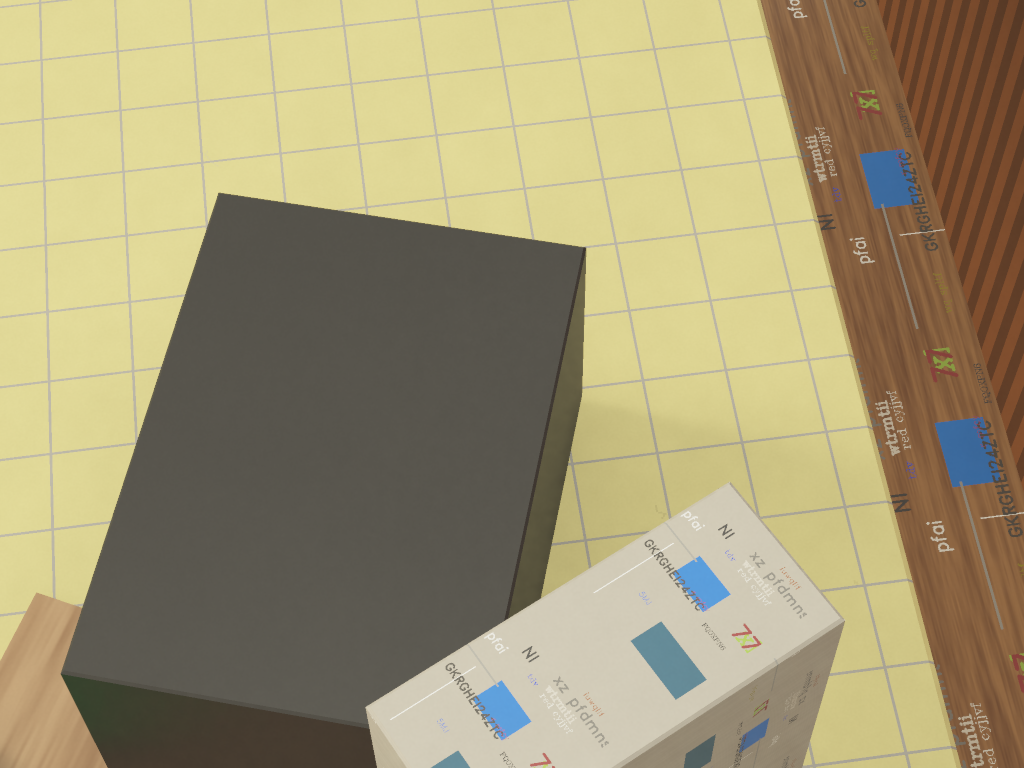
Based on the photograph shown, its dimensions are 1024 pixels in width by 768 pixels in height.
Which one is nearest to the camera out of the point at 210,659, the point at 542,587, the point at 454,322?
the point at 210,659

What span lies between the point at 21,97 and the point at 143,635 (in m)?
0.280

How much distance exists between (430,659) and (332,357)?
98mm

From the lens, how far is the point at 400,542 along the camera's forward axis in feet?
1.836

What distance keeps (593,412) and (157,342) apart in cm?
14.9

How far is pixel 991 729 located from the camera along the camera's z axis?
1487 millimetres

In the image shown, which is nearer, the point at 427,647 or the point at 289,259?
the point at 427,647

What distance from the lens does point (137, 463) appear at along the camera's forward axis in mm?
573

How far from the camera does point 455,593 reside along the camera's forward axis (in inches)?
21.71

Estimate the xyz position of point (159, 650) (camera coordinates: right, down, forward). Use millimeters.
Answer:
(-92, 70, 544)

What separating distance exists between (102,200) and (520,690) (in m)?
0.357

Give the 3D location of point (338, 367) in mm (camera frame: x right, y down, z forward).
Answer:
(-49, -5, 588)

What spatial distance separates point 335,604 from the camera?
550mm

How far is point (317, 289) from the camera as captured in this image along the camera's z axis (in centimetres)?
60.2

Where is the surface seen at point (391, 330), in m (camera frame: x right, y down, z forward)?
(-0.035, -0.015, 0.595)

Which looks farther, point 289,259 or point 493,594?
point 289,259

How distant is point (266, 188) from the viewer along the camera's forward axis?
73.1cm

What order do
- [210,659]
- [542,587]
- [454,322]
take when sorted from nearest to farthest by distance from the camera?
1. [210,659]
2. [454,322]
3. [542,587]

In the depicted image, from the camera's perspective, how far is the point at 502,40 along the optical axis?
2.509 ft

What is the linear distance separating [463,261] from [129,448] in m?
0.143

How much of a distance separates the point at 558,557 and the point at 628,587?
8.44 inches

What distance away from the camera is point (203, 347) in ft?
1.944

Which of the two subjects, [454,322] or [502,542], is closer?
[502,542]
